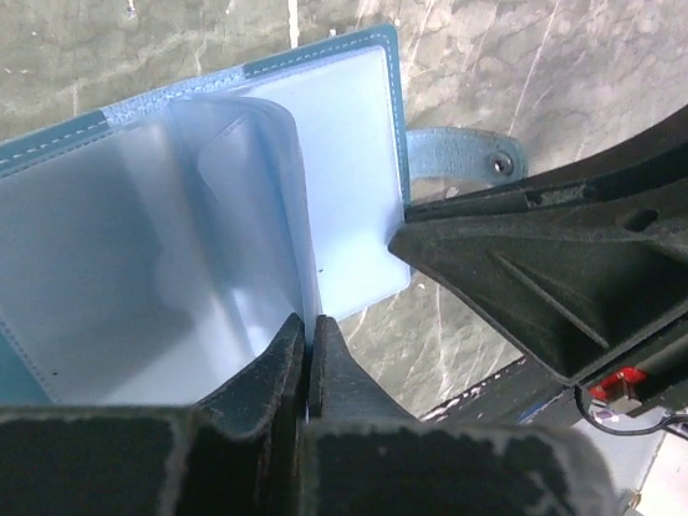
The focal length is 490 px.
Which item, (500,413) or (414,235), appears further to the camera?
(500,413)

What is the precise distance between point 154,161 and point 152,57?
28mm

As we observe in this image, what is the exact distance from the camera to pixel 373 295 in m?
0.199

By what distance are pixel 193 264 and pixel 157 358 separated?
0.123ft

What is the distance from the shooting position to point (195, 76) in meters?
0.139

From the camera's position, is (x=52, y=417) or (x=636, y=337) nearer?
(x=52, y=417)

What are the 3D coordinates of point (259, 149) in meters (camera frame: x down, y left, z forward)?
(-0.032, 0.025, 0.143)

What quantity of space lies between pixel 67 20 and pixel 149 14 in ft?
0.065

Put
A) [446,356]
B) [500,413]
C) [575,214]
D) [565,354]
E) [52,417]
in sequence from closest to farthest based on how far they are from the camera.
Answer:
[52,417] → [575,214] → [565,354] → [446,356] → [500,413]

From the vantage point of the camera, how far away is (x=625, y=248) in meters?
0.145

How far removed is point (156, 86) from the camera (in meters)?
0.133

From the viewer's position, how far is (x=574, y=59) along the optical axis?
25.1cm

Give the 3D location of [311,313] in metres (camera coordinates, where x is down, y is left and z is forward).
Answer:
(0.017, 0.010, 0.148)

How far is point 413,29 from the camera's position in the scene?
181 mm

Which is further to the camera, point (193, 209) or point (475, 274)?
point (475, 274)

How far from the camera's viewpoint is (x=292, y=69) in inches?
5.92

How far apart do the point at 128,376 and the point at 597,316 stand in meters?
0.157

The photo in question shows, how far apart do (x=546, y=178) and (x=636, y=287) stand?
0.149 ft

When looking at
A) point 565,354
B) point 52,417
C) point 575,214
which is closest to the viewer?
point 52,417

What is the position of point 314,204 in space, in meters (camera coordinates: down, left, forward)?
(-0.018, 0.010, 0.170)

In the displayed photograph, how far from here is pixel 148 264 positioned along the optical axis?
15.0 centimetres

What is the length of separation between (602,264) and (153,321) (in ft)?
0.475

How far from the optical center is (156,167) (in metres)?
0.141
